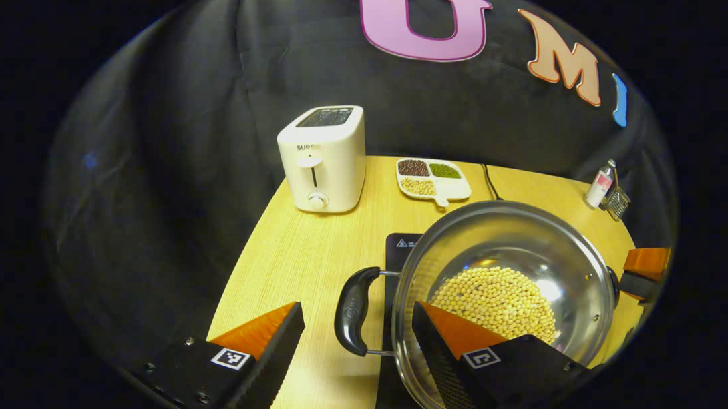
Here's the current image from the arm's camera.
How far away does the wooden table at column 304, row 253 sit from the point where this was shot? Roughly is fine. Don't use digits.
twenty-eight centimetres
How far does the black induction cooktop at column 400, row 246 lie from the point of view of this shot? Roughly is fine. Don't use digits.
twenty-six centimetres
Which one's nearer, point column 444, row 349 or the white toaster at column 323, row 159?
point column 444, row 349
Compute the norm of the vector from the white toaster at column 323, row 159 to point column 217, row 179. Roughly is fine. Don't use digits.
thirty-two centimetres
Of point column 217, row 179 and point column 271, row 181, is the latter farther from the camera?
yes
